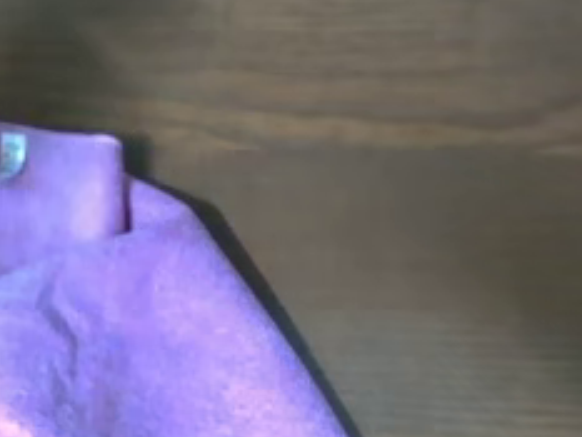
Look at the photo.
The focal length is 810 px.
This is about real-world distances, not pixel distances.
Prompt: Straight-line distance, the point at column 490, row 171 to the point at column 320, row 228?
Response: Around 9.1 centimetres

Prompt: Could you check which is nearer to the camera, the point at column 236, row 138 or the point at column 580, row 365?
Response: The point at column 580, row 365

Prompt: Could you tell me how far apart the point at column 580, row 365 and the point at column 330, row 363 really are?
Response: Around 11.3 centimetres

